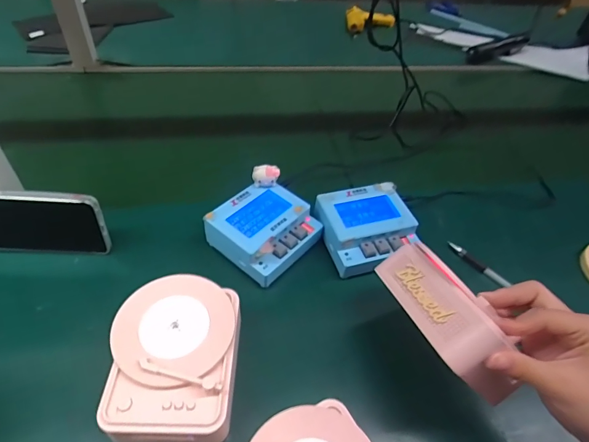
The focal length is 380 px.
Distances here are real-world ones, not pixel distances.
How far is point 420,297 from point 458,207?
29.3 cm

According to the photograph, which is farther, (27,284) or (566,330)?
(27,284)

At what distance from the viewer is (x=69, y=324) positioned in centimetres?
43.0

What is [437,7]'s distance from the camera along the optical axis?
115.6 cm

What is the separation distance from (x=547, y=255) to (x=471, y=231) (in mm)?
96

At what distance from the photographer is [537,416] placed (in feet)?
1.11

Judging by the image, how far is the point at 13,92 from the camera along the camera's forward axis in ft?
2.49

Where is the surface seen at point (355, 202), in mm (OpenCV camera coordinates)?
(74, -23, 461)

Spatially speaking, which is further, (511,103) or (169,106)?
(511,103)

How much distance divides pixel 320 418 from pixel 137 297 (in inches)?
7.39

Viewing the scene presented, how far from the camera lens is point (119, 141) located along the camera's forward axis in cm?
87.2

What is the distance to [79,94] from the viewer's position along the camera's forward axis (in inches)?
32.12

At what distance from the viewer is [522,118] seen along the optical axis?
111.9 centimetres

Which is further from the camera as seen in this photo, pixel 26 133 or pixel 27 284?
pixel 26 133

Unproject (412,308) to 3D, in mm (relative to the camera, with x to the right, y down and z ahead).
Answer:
(96, 72, 311)

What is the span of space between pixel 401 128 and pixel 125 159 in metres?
0.62

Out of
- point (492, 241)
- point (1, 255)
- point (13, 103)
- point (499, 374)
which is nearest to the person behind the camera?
point (499, 374)

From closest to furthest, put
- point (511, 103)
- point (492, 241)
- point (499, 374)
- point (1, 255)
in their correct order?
point (499, 374) < point (1, 255) < point (492, 241) < point (511, 103)

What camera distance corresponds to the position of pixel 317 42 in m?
1.15

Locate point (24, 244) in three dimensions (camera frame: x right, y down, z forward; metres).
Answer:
(-0.401, 0.035, 0.562)

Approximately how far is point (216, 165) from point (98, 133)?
10.79 inches

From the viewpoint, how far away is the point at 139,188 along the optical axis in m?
0.90

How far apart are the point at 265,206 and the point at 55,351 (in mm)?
283
